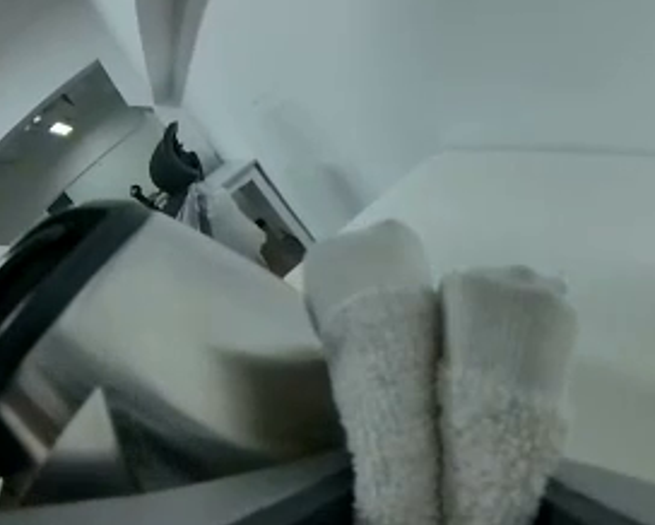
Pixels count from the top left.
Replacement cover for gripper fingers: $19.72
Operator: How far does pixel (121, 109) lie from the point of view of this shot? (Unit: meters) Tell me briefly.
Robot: I'd estimate 3.669 m.
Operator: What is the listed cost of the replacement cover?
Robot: $19.72
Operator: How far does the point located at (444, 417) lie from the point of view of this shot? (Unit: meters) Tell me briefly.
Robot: 0.070 m or so.
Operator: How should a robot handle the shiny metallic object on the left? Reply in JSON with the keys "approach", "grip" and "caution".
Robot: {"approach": "move in slowly from the side", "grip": "firm and even, as the smooth surface may slip", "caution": "avoid knocking or scratching it, and check that it is not hot"}
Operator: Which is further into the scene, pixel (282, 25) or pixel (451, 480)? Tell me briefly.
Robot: Pixel (282, 25) sits farther back.
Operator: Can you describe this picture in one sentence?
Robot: A tilted, blurry indoor view shows two fuzzy, pale gripper fingers in front of a shiny metallic object with a black edge, with pale walls and a dark shape in the background.
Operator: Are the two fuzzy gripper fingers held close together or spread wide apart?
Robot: Close together
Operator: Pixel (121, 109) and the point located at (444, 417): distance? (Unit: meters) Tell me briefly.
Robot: Best guess: 4.522 m.
